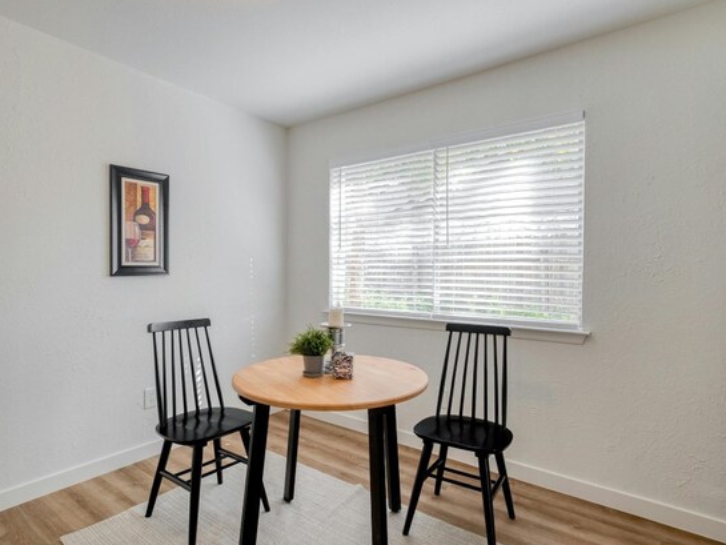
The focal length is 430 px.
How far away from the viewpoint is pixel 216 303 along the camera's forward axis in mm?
3212

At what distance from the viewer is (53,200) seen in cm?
234

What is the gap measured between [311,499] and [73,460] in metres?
1.41

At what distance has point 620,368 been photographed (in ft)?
7.43

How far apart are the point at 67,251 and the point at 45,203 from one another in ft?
0.91

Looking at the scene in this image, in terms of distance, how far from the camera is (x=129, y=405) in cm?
271

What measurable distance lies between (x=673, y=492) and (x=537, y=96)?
86.5 inches

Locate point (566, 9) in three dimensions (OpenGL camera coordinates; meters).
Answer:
(0.98, 1.27, -2.09)

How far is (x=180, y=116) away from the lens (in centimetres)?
295

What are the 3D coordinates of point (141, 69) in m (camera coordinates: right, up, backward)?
(-1.40, 1.28, -2.68)

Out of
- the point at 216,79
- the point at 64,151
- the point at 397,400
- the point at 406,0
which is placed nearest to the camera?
the point at 397,400

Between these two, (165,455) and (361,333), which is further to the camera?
(361,333)

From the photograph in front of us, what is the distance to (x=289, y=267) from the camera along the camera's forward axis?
380 cm

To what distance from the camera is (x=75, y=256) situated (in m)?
2.43

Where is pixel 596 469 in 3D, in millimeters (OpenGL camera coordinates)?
(1256, -1064, -2330)

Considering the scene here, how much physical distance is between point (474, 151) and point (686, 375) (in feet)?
5.44

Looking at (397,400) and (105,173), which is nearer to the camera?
(397,400)

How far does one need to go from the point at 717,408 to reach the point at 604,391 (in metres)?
0.46

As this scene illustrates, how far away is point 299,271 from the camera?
12.2 ft

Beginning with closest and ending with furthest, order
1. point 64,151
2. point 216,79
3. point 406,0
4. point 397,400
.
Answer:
point 397,400
point 406,0
point 64,151
point 216,79

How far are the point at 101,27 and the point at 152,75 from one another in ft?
1.78

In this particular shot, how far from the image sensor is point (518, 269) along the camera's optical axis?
8.44 ft

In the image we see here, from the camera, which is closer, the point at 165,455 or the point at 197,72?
the point at 165,455
